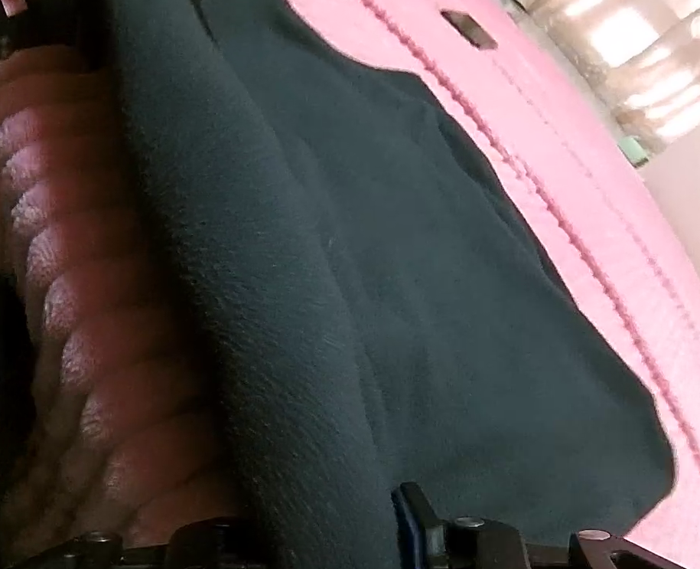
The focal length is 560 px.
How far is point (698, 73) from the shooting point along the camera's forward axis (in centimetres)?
191.0

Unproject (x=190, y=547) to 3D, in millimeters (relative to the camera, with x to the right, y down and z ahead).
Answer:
(-25, 41, 80)

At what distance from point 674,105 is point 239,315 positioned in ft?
8.042

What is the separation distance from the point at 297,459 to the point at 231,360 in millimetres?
23

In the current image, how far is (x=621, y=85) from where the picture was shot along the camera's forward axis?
6.911 ft

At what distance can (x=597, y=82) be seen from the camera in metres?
2.156

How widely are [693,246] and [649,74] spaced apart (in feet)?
3.634

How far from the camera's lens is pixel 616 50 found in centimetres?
207.8

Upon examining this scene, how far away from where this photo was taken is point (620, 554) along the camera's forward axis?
77 millimetres

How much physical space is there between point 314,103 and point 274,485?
9.85 inches

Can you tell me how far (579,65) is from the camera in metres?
2.179

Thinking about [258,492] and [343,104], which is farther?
[343,104]

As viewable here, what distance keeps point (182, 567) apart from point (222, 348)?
0.046 metres

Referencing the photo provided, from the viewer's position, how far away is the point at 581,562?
7.6 cm

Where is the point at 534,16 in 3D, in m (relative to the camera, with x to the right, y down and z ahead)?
(0.787, -1.171, 2.172)

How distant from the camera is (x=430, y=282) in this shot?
0.254 metres

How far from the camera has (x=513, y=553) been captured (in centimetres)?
8.0

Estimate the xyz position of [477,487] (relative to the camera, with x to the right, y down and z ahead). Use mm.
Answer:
(47, 73, 194)
